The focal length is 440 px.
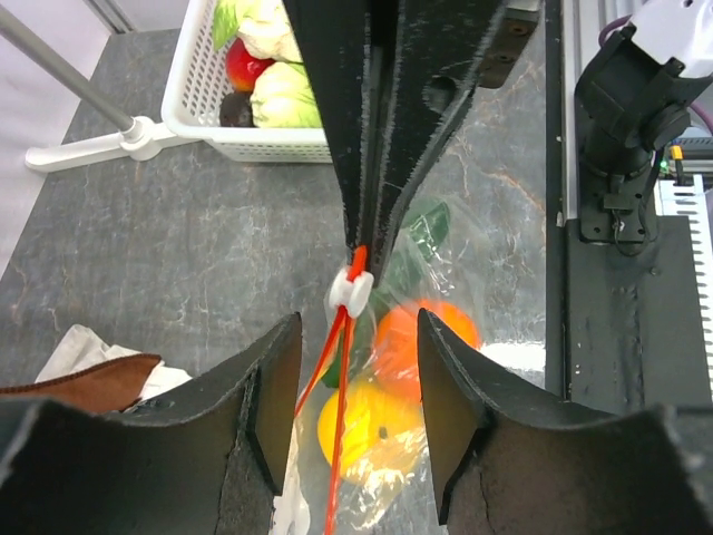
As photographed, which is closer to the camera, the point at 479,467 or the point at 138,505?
the point at 138,505

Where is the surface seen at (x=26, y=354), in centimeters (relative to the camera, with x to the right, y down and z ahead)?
(-42.0, 10.7, 53.8)

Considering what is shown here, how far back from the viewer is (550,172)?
48.2 cm

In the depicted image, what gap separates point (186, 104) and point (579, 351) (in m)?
0.47

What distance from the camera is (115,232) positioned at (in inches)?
22.79

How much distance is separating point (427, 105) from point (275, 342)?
0.234 ft

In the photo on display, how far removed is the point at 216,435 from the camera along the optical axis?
64 mm

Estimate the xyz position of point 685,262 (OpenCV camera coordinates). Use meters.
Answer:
(0.308, -0.006, 0.412)

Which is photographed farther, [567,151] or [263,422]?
[567,151]

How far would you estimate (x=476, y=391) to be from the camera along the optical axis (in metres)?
0.09

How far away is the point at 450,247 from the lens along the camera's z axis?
18.55 inches

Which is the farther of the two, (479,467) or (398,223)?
(398,223)

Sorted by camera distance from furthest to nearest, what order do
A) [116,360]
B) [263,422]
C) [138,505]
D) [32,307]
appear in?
[32,307], [116,360], [263,422], [138,505]

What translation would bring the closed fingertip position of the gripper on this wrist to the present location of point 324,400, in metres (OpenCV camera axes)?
(-0.037, 0.114, 0.291)

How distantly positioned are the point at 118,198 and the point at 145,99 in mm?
174

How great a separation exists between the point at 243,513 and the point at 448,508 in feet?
0.14

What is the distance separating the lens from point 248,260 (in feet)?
1.70

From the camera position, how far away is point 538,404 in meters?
0.08

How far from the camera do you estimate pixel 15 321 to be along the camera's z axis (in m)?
0.56

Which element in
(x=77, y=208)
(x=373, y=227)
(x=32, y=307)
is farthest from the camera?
(x=77, y=208)

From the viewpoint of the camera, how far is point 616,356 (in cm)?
39.7

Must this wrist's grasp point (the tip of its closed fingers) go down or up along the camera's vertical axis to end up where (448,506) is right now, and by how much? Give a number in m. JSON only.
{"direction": "down", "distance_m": 0.033}

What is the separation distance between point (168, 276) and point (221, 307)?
8.8cm

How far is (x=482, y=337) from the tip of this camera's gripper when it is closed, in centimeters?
31.0

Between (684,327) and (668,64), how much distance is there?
0.746ft

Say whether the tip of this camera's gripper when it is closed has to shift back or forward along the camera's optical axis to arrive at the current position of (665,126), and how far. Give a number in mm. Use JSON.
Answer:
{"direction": "forward", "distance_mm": 195}

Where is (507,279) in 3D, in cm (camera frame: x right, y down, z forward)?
(14.8, 1.0, 44.6)
